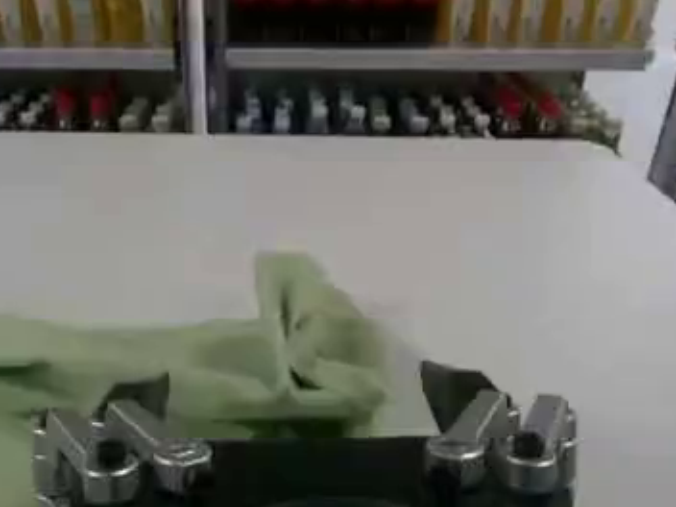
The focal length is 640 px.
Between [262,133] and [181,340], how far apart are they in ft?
3.732

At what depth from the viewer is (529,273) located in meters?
0.456

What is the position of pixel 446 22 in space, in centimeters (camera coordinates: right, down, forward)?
(22.1, -47.6, 133.0)

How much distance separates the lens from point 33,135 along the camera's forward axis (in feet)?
2.077

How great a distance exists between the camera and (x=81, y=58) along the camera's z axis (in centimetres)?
126.6

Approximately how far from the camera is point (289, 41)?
132.3cm

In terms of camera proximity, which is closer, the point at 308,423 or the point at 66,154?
the point at 308,423

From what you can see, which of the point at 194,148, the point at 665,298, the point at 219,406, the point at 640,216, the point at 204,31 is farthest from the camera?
the point at 204,31

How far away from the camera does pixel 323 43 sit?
1324mm

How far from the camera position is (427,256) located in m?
0.469

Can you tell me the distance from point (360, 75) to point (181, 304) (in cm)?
126.6

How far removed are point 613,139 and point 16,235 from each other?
134.5 centimetres

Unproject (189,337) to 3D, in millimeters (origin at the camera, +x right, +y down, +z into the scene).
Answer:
(-80, 45, 337)

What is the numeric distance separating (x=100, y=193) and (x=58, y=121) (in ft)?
3.111

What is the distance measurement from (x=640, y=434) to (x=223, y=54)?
1.138 meters

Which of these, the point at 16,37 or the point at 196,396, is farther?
the point at 16,37

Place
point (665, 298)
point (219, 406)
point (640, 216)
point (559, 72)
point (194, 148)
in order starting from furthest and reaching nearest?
point (559, 72), point (194, 148), point (640, 216), point (665, 298), point (219, 406)

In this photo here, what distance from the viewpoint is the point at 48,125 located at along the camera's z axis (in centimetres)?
137.0

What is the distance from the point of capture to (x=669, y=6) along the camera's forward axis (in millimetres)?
1838

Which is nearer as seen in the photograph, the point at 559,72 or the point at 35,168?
the point at 35,168

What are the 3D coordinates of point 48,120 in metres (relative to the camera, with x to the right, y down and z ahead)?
(-0.653, -0.301, 1.382)

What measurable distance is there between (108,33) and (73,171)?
858 millimetres

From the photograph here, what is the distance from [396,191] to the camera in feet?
1.848
